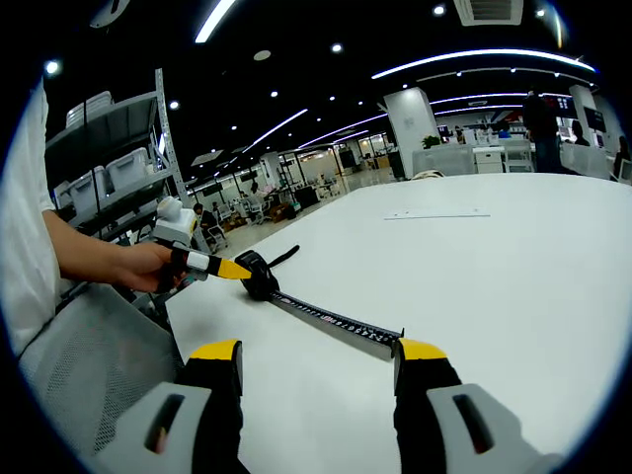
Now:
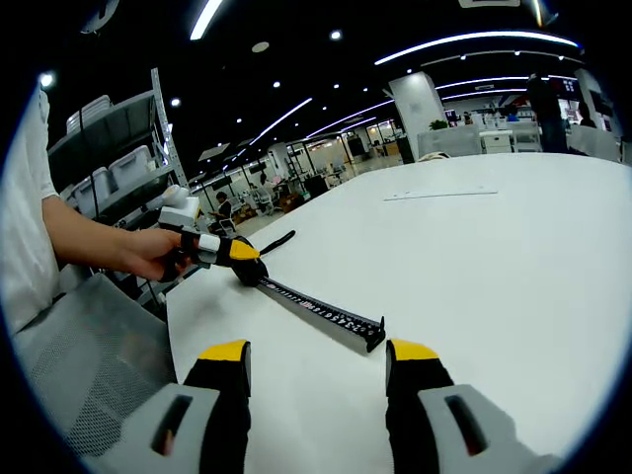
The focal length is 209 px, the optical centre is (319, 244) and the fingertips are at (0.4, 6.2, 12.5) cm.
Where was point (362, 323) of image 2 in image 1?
[384, 334]
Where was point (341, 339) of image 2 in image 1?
[364, 349]
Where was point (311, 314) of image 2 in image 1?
[333, 327]
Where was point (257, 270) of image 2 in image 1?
[268, 283]
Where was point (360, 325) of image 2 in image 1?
[382, 336]
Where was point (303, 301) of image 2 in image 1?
[323, 315]
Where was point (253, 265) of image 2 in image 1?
[264, 279]
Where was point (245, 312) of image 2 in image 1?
[257, 324]
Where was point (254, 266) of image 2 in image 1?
[265, 280]
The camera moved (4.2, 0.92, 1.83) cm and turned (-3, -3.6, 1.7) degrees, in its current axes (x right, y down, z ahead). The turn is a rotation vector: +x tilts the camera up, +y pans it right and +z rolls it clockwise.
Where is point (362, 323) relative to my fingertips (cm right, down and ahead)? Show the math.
Same point in image 1: (384, 334)
Lens distortion: too large to triangulate
Depth ≈ 17.2 cm
Right of the camera ≈ 3.8 cm
Down from the camera ≈ 7.0 cm
Offset = (right, down, depth) - fingertips = (3.8, 7.0, 17.2) - (0.4, 6.2, 12.5) = (3.4, 0.8, 4.7) cm
Between the fingers? no
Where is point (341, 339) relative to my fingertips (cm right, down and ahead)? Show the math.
Same point in image 1: (364, 349)
Lens distortion: too large to triangulate
Depth ≈ 18.1 cm
Right of the camera ≈ 2.0 cm
Down from the camera ≈ 8.9 cm
Offset = (right, down, depth) - fingertips = (2.0, 8.9, 18.1) - (0.4, 6.2, 12.5) = (1.6, 2.7, 5.6) cm
Between the fingers? no
